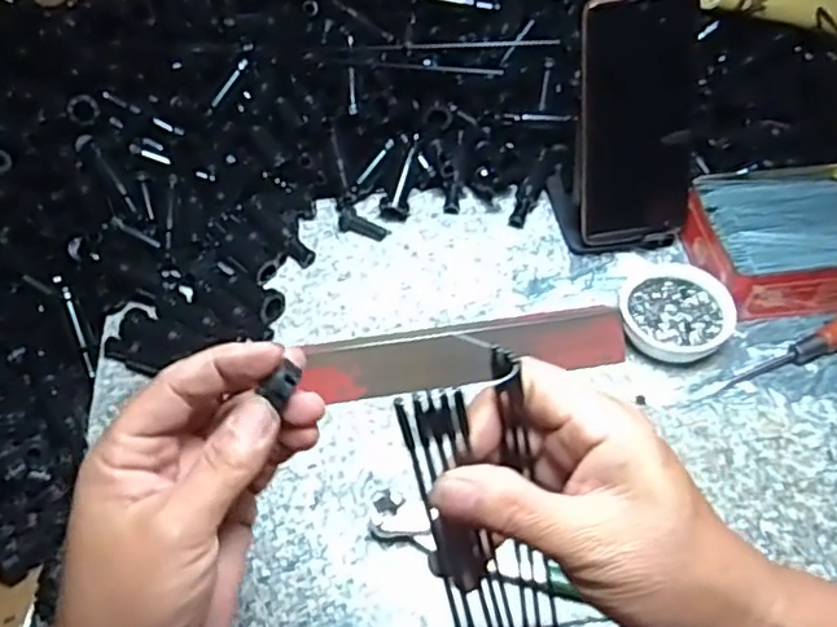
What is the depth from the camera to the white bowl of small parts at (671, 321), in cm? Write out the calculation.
Opposite edges: (620, 315), (737, 315)
Real size parallel to the image plane ≈ 8.0 cm
Size in pixels = 737 - 620 = 117 px
Focal length ≈ 740 px
Depth = focal length * real size / size in pixels = 740 * 8.0 / 117 = 50.6 cm
